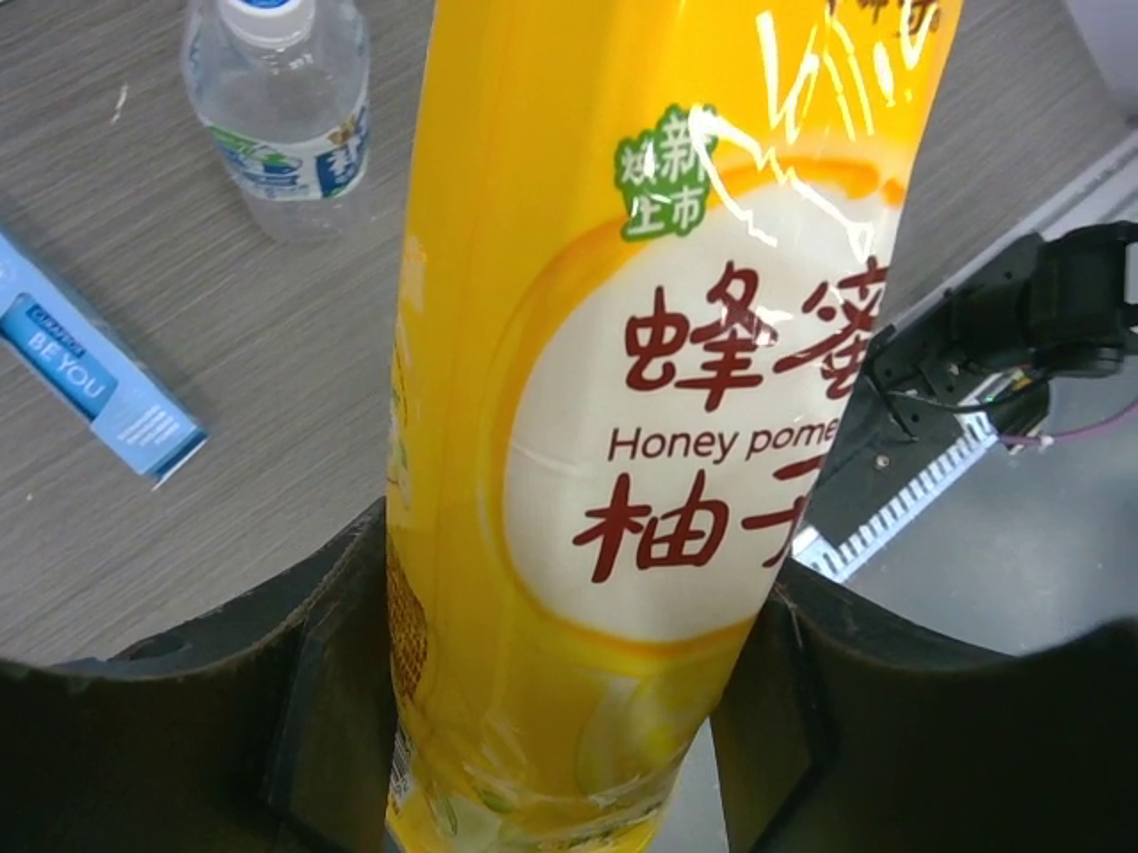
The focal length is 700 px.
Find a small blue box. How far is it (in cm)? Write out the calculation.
Position in the image: (54, 329)
Edges: (52, 387), (111, 328)
Span in pixels = sqrt((111 - 52)^2 + (387 - 328)^2) = 83 px
Real span ≈ 4.3 cm
Depth = focal length * real span / span in pixels = 700 * 4.3 / 83 = 36.3 cm
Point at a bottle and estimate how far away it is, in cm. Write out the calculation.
Position in the image: (274, 70)
Edges: (200, 120), (368, 120)
Span in pixels = 368 - 200 = 168 px
Real span ≈ 6.4 cm
Depth = focal length * real span / span in pixels = 700 * 6.4 / 168 = 26.7 cm
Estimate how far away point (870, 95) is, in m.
0.061
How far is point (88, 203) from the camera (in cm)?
37.8
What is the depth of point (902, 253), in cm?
52.7
